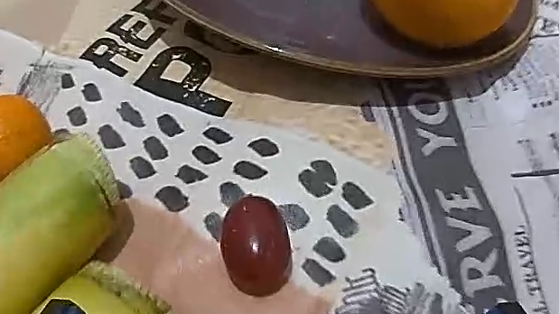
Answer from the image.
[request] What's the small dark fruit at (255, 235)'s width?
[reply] 20 mm.
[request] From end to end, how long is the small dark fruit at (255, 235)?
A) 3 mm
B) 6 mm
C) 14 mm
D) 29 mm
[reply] D
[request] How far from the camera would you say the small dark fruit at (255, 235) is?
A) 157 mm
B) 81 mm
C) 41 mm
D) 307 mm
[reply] A
